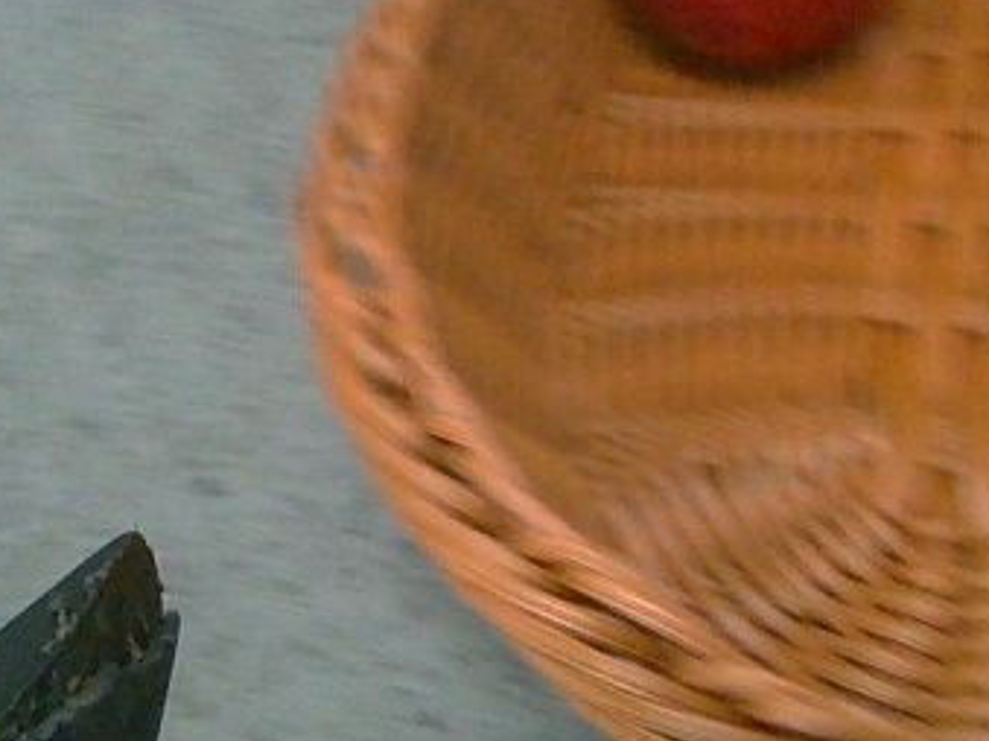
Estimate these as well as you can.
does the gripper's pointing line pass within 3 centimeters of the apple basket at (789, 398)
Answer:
nope
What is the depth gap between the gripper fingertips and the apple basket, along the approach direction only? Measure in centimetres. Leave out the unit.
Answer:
11.1
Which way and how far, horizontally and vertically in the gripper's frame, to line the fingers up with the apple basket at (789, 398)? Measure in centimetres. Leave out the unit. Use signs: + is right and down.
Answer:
(4.4, 6.0)
